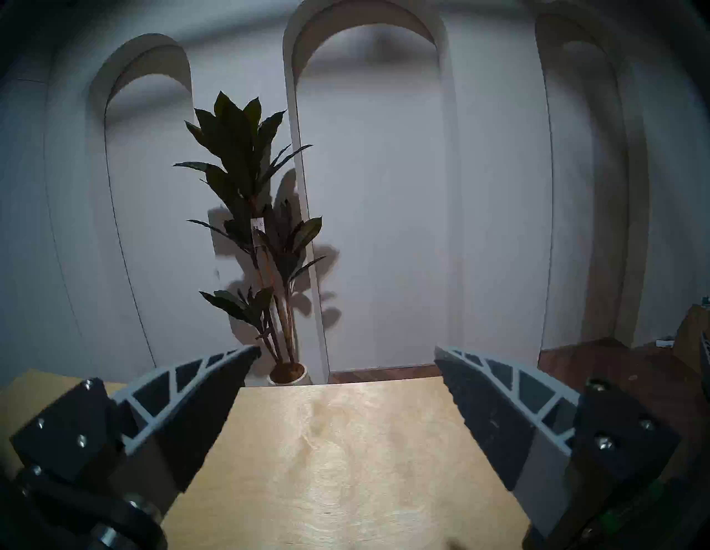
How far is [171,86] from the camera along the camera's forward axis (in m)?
1.35

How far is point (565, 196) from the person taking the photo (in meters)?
1.44

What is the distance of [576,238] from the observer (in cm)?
149.4

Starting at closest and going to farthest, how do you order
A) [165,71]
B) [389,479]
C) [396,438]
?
[389,479]
[396,438]
[165,71]

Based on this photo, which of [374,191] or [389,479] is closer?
[389,479]

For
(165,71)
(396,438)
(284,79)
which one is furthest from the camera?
(165,71)

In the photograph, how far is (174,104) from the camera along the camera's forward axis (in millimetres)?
1379

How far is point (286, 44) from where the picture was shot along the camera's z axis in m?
1.18

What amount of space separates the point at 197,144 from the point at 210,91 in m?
0.34

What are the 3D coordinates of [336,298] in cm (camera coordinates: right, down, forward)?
(-7.3, 15.6, 164.2)

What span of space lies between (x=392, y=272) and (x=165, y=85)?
5.754ft

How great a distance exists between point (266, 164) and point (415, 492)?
4.413 ft

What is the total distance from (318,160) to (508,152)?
0.97 m

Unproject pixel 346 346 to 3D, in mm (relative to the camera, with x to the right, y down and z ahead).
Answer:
(-12, 468, 1716)

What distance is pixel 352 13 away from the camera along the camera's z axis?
1244mm

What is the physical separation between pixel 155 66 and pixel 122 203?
87.9cm

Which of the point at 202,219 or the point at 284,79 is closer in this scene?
the point at 284,79

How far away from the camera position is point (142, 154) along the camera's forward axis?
145.5 centimetres

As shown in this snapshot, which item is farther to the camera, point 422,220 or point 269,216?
point 422,220

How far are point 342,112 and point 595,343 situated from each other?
2236 mm

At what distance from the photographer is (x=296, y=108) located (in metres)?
1.35

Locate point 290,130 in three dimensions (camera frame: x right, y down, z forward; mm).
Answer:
(-276, -681, 1239)

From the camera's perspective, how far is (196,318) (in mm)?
1708
